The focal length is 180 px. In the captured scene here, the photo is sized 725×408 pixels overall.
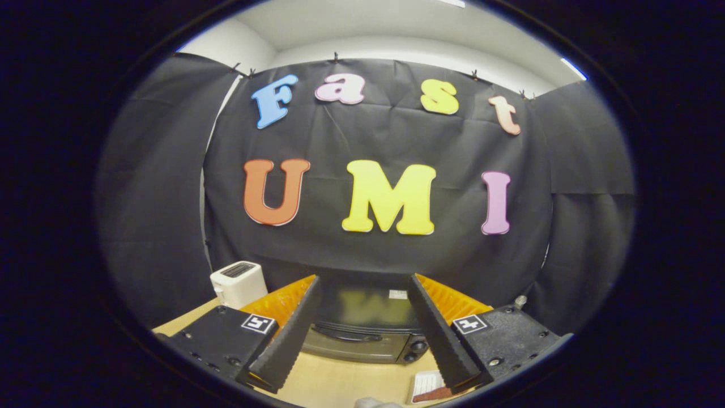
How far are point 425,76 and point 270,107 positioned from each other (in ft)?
2.66

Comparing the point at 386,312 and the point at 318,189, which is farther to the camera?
the point at 318,189

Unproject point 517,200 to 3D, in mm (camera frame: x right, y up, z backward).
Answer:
(698, 32, -627)

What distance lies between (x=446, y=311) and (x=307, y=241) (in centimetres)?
65.1

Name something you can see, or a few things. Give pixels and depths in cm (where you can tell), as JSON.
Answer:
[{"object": "glossy glass door", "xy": [362, 331]}, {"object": "pale wooden desk", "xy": [340, 385]}, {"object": "small white plastic pop-up toaster", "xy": [239, 282], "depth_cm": 43.0}]

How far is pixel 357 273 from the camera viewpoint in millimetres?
649

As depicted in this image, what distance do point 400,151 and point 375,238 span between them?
0.41 metres

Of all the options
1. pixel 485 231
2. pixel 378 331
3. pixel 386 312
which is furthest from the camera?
pixel 485 231

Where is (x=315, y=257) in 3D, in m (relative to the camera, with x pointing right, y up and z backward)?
(-0.200, -0.224, -0.658)

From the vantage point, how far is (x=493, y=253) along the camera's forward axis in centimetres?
63.8

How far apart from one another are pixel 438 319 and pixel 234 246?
0.89 metres

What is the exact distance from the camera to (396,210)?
0.68 m

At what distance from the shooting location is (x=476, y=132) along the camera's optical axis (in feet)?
2.15

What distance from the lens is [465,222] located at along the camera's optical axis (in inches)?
25.61

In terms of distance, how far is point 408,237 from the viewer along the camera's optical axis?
66.6cm

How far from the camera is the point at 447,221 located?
663mm

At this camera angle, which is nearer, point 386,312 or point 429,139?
point 386,312

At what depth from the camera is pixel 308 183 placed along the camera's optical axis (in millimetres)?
686
